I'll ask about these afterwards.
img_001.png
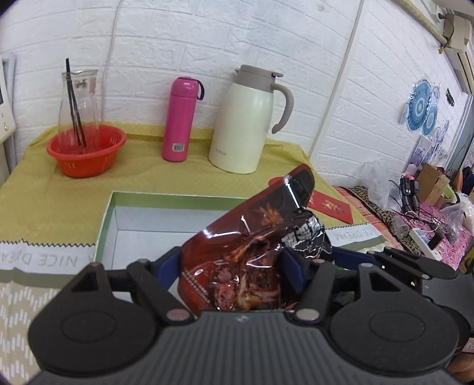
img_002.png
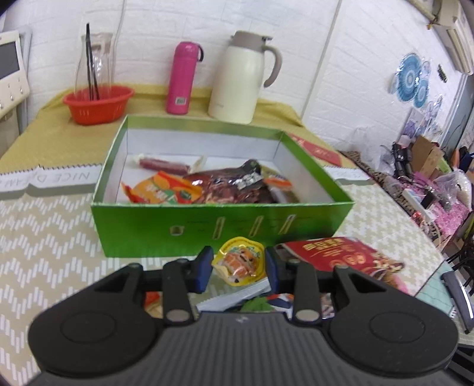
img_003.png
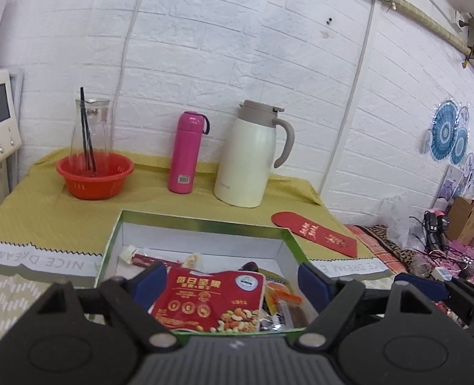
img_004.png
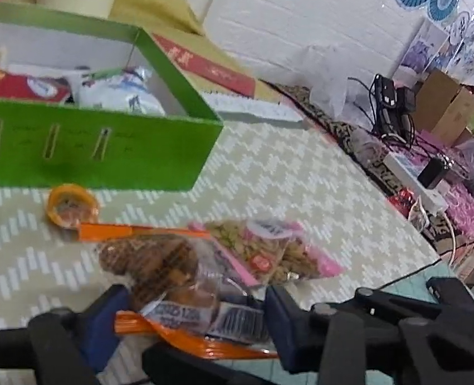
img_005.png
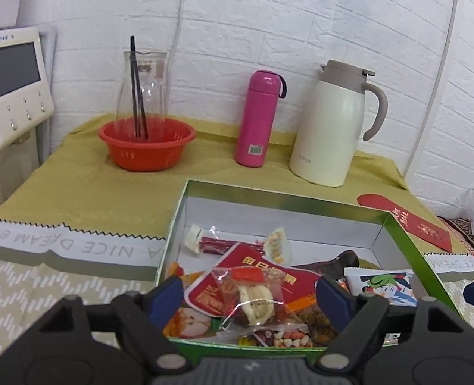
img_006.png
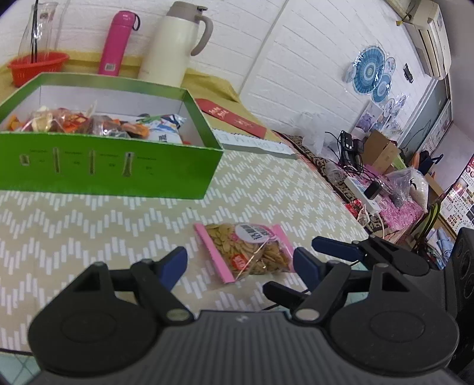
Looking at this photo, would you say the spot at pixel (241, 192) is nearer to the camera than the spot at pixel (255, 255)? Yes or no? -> no
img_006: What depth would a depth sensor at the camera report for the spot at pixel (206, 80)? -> ~64.1 cm
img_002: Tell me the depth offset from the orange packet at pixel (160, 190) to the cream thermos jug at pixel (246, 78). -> ~26.1 cm
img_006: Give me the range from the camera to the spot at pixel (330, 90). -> ~93.4 cm
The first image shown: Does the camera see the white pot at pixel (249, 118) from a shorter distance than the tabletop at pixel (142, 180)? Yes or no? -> no
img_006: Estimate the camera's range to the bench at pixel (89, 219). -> ~16.6 cm
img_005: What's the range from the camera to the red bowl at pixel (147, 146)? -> ~42.3 cm
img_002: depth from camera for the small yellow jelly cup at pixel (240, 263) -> ~14.3 cm
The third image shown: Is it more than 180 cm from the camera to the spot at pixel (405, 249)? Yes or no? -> no
